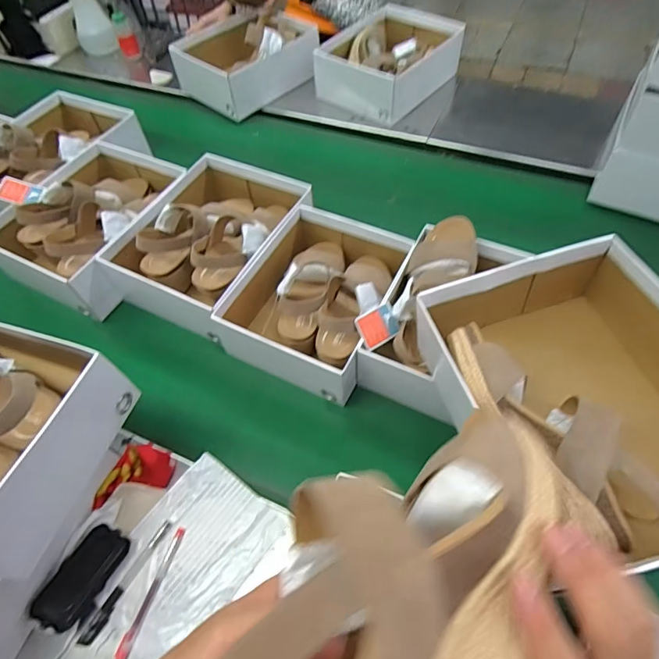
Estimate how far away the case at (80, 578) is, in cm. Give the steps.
Edge pixels: (119, 531), (44, 628)
Actual size ≈ 14.3 cm
Size in the image = √((119 - 44)² + (628 - 531)²) = 123 px
Focal length ≈ 440 px
Distance from the camera = focal length · actual size / size in the image = 440 · 14.3 / 123 = 51.2 cm
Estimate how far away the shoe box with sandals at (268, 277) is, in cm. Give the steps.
Edge pixels: (337, 215), (274, 376)
Actual size ≈ 27.1 cm
Size in the image = √((337 - 274)² + (376 - 215)²) = 173 px
Distance from the camera = focal length · actual size / size in the image = 440 · 27.1 / 173 = 68.9 cm
